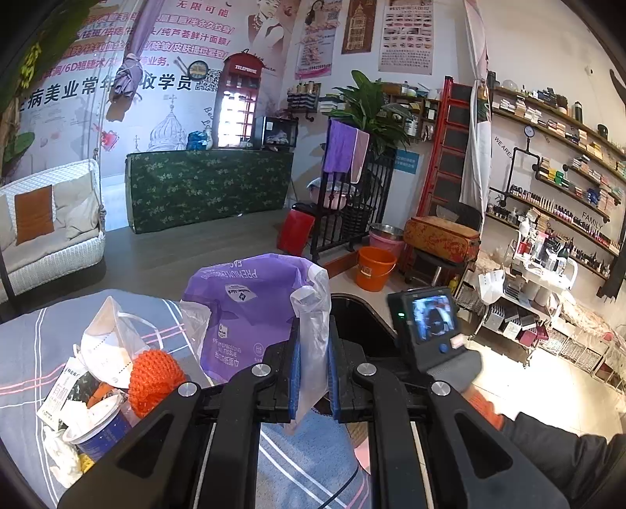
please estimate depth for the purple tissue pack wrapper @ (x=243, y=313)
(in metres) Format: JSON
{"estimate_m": 0.14}

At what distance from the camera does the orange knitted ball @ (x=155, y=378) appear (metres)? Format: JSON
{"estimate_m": 0.19}

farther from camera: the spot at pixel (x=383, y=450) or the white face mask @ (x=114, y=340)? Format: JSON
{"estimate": "white face mask @ (x=114, y=340)"}

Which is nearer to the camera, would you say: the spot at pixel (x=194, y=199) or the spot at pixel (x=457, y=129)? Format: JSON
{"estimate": "spot at pixel (x=457, y=129)"}

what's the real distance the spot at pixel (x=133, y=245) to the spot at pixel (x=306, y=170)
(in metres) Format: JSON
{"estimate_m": 2.07}

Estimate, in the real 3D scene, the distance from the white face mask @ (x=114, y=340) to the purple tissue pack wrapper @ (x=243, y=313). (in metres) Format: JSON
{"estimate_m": 0.26}

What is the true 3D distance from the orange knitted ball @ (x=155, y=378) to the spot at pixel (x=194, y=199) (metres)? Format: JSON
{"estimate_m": 2.22}

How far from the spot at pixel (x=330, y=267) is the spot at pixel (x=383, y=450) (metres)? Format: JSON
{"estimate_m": 1.75}

